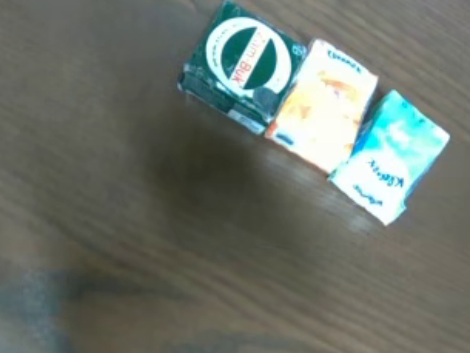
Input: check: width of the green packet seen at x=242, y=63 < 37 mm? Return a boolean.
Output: False
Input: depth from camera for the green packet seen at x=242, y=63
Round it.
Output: Approx. 12 in.
